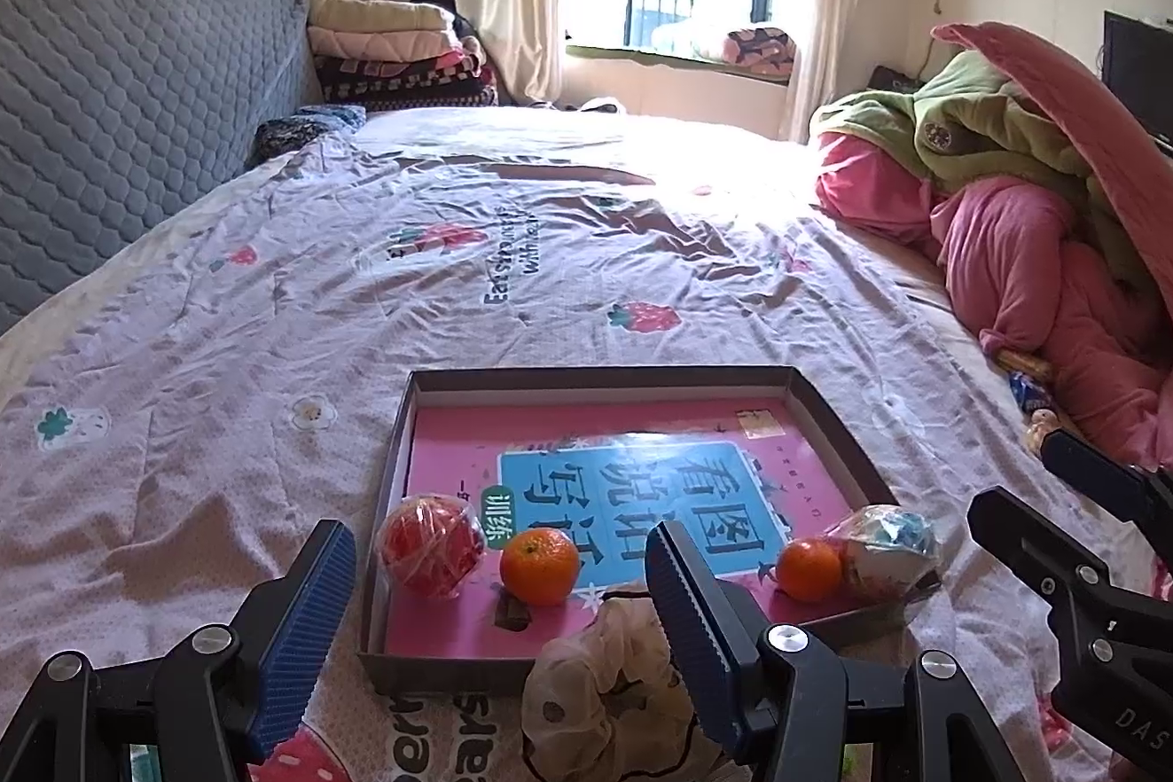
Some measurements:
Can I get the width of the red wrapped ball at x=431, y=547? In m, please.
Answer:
0.046 m
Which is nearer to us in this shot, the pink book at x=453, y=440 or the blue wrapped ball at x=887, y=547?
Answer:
The blue wrapped ball
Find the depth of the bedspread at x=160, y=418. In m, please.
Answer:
0.361 m
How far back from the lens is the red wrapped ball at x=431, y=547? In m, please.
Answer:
0.224 m
